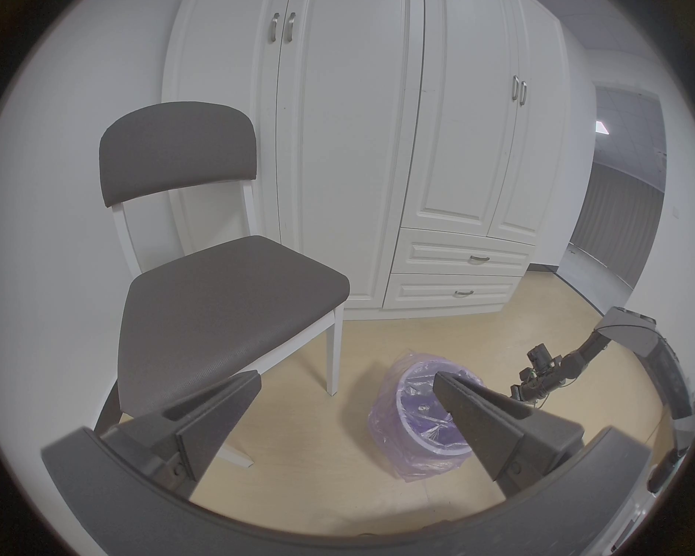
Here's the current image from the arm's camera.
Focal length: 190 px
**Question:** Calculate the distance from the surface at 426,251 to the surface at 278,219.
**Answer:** 53.5 centimetres

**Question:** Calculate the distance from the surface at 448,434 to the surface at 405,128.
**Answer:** 80.3 centimetres

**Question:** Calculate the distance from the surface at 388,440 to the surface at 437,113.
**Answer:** 86.4 centimetres

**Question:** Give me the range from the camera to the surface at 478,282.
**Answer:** 80.4 centimetres

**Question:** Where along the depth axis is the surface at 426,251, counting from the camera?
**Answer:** 68.9 centimetres

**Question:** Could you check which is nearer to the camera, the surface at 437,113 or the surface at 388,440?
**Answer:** the surface at 388,440

